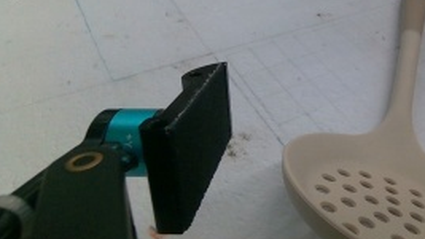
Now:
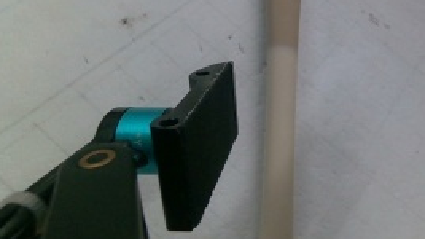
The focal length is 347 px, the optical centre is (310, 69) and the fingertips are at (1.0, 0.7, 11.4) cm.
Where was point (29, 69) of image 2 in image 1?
[271, 22]
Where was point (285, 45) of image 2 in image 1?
[413, 30]
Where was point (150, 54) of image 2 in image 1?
[331, 29]
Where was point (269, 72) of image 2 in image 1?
[402, 47]
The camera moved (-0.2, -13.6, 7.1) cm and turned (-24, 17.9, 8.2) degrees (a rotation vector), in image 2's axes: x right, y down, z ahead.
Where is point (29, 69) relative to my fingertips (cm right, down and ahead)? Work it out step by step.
Same point in image 1: (271, 22)
Lens distortion: small
With the camera's turn undone = (271, 22) rotated by (24, -17.9, -8.2) degrees = (113, -143)
Parallax in y = -143 - 69 = -212 px
Pixels from centre = -143 - 69 = -212 px
Depth = (focal length * move down - pixels from centre * move ahead) / parallax = (347 * (-13.6) - (-212) * 7.1) / (-212) = (-4719.2 - (-1505.2)) / (-212) = -3214 / (-212) = 15.2 cm
Right of the camera ~ -12.5 cm
Down from the camera ~ 0.0 cm
From the fingertips = (right, down, depth) - fingertips = (-12.5, 0.0, 15.2) - (1.0, 0.7, 11.4) = (-13.5, -0.7, 3.8) cm
Between the fingers? no
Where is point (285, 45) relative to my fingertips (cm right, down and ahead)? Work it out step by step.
Same point in image 1: (413, 30)
Lens distortion: small
With the camera's turn undone = (413, 30) rotated by (24, -17.9, -8.2) degrees = (289, -139)
Parallax in y = -139 - 45 = -184 px
Pixels from centre = -139 - 69 = -208 px
Depth = (focal length * move down - pixels from centre * move ahead) / parallax = (347 * (-13.6) - (-208) * 7.1) / (-184) = (-4719.2 - (-1476.8)) / (-184) = -3242.4 / (-184) = 17.6 cm
Right of the camera = (x - centre x) * depth / focal length = (285 - 310) * 17.6 / 347 = -1.3 cm
Down from the camera = (y - centre y) * depth / focal length = (45 - 69) * 17.6 / 347 = -1.2 cm
From the fingertips = (right, down, depth) - fingertips = (-1.3, -1.2, 17.6) - (1.0, 0.7, 11.4) = (-2.3, -1.9, 6.2) cm
Between the fingers? no
